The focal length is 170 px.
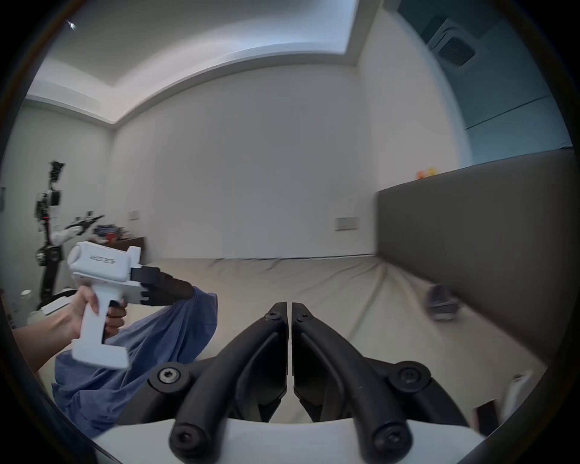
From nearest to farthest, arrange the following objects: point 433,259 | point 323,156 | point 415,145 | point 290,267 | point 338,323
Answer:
point 338,323
point 433,259
point 415,145
point 290,267
point 323,156

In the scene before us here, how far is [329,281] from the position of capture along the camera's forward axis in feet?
2.84

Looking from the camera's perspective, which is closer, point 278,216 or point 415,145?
point 415,145

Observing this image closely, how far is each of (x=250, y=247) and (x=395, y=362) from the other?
125.3cm

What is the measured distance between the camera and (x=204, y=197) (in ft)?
4.44

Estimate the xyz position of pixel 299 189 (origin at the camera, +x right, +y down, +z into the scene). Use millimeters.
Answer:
(72, -335, 1323)

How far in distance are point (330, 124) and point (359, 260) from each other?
1.15m

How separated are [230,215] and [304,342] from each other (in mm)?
1396

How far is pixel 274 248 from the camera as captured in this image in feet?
4.50

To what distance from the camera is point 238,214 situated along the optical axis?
1.36 m

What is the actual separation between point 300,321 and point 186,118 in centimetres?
200.9

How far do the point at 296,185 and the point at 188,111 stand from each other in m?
1.40

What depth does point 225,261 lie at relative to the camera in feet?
4.31

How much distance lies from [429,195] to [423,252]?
277 mm

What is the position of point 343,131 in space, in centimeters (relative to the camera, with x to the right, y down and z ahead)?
(45.3, -85.6, 125.4)

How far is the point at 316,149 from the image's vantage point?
128.4 centimetres

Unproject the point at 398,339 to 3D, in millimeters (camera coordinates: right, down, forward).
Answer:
(310, 308, 363)

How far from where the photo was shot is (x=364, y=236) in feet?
4.38

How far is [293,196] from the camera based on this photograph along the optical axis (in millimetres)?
1330

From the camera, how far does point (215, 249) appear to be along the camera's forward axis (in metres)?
1.39

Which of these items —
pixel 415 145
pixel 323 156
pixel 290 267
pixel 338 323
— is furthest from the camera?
pixel 323 156

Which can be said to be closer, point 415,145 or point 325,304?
point 325,304

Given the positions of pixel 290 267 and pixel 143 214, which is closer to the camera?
pixel 290 267
